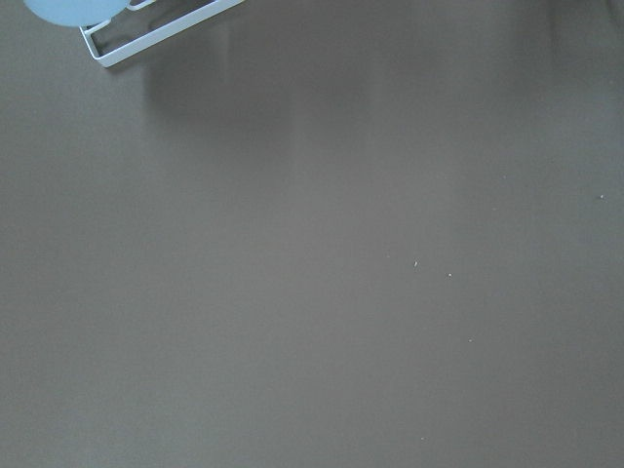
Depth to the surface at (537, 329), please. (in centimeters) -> 33.9cm
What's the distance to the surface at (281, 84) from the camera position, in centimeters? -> 35.9cm
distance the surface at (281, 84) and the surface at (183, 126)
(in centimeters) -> 8.4cm
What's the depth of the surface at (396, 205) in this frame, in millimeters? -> 349mm
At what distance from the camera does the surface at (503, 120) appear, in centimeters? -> 35.0cm
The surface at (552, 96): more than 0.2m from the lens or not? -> yes
